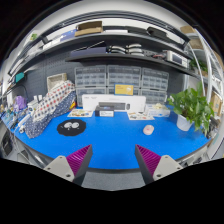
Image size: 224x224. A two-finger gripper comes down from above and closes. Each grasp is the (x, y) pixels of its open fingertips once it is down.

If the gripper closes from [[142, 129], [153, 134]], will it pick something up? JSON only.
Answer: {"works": true}

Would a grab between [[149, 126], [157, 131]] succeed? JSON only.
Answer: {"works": false, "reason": "slips"}

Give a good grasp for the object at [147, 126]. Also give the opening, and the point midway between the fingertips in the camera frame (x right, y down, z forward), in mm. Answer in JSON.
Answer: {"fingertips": [[143, 128], [153, 133]], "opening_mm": 75, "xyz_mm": [224, 118, 498]}

